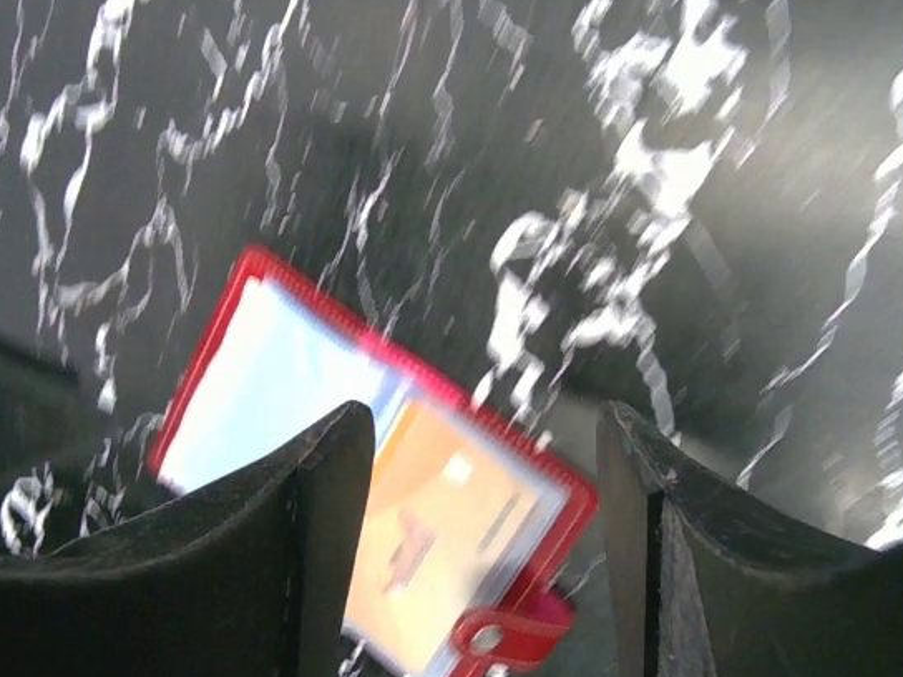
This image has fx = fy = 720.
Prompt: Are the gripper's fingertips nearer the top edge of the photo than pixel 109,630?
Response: Yes.

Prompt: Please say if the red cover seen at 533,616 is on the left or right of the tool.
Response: In the photo, the red cover seen at 533,616 is found to the right of the gripper.

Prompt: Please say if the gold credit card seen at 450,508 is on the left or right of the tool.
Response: In the photo, the gold credit card seen at 450,508 is found to the left of the gripper.

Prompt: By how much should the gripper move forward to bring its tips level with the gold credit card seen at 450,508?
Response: Depth-wise, along the approach, the gold credit card seen at 450,508 lies in front of the fingers by 3.0 centimetres.

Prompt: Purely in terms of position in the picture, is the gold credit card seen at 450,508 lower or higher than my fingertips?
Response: In the picture, the gold credit card seen at 450,508 appears lower than the fingertips.

